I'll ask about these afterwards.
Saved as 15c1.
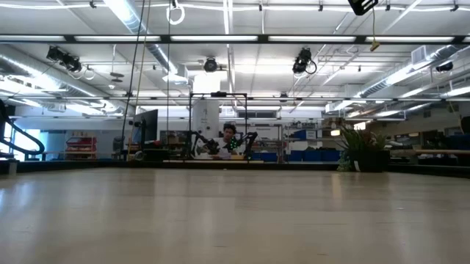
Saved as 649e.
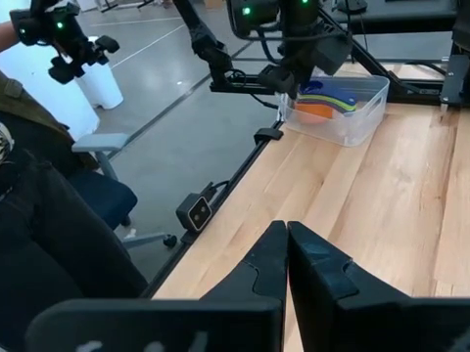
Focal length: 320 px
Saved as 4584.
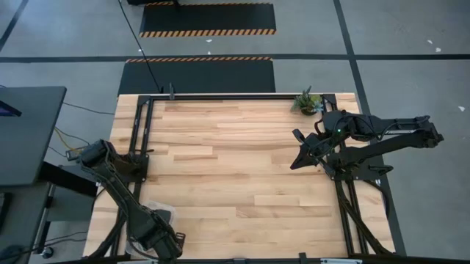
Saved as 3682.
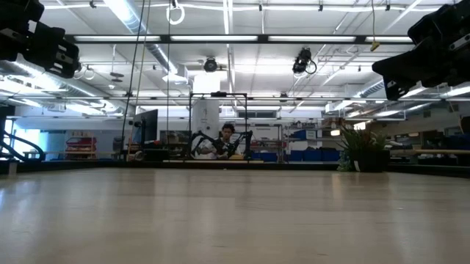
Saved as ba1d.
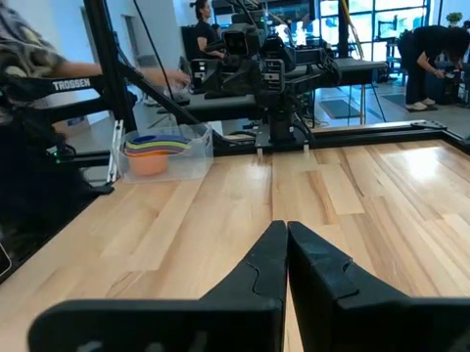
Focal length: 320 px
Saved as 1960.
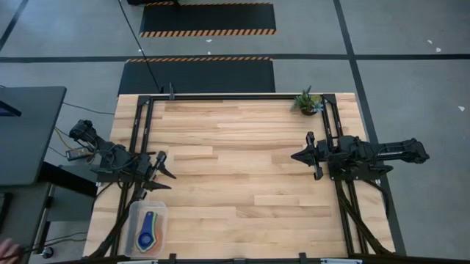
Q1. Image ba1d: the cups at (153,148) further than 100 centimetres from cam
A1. no

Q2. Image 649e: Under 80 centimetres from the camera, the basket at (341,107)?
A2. yes

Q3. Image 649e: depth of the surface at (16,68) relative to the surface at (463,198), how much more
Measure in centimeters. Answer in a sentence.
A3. The surface at (16,68) sits 187.5 centimetres further back.

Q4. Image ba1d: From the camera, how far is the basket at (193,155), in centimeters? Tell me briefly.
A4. Roughly 65.0 centimetres from the viewpoint.

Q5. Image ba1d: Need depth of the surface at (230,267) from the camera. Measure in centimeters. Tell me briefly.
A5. About 37.4 centimetres from the camera.

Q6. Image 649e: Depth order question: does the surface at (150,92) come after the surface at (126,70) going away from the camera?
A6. no

